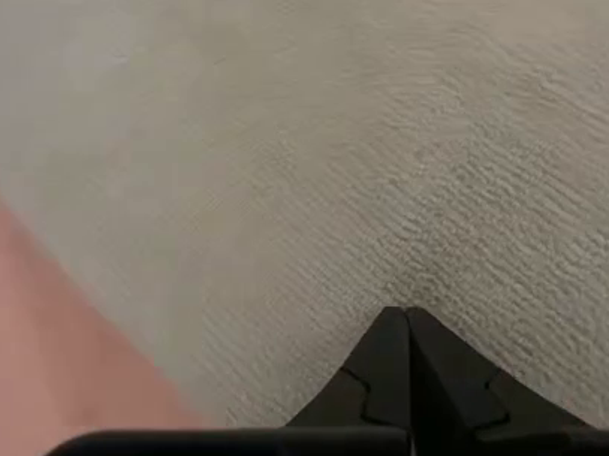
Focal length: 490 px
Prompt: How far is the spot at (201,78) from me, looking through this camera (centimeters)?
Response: 12.6 cm

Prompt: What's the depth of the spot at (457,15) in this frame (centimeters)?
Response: 10.8 cm

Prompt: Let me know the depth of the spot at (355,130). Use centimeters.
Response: 11.1 cm

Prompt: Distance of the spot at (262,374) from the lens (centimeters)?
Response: 10.9 cm

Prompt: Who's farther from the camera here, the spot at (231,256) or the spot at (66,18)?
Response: The spot at (66,18)

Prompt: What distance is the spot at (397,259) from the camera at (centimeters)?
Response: 10.3 cm

